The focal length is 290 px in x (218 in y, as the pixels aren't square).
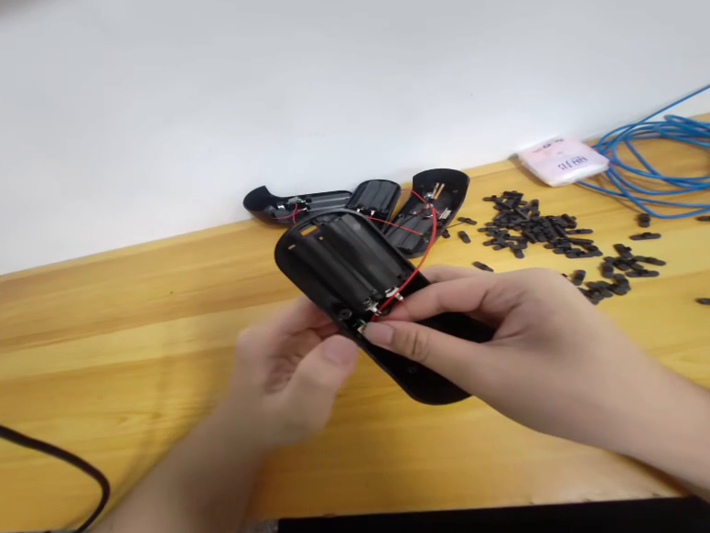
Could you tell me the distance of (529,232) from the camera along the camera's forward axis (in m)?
0.306

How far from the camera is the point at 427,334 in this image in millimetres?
140

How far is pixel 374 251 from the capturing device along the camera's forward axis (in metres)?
0.147

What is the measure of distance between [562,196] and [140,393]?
51.6cm

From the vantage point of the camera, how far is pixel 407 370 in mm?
149

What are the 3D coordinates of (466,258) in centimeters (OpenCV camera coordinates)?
(11.3, -1.2, 30.6)

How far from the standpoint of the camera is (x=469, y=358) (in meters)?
0.124

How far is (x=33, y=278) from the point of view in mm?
399

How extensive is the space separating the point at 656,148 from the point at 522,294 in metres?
0.405

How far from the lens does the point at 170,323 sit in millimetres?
332

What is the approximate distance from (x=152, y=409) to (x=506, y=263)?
0.391 meters

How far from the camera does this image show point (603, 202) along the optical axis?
1.027 ft

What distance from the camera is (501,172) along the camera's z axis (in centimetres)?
36.8

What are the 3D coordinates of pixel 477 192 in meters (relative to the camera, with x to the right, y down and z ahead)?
(0.144, -0.116, 0.355)

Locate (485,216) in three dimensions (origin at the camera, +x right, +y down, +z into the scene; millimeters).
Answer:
(142, -73, 331)
